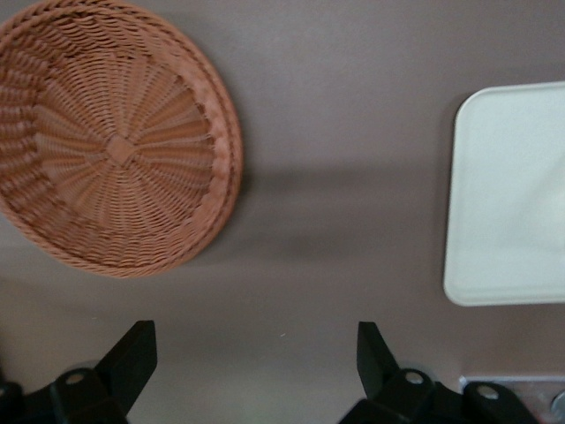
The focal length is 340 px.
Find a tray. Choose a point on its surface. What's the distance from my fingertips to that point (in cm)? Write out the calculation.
Where the fingertips would meet: pixel (259, 326), depth ≈ 16.3 cm
Tray: pixel (503, 203), depth ≈ 40.7 cm
Forward = object depth - fingertip depth = 40.7 - 16.3 = 24.4 cm
Right of the fingertips ≈ 27.4 cm
Down from the fingertips ≈ -6.8 cm
Total distance = √(forward² + right² + down²) = √(24.4² + 27.4² + (-6.8)²) = 37.3 cm
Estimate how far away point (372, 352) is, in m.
0.120
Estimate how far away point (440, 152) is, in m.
0.394
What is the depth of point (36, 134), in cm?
40.2
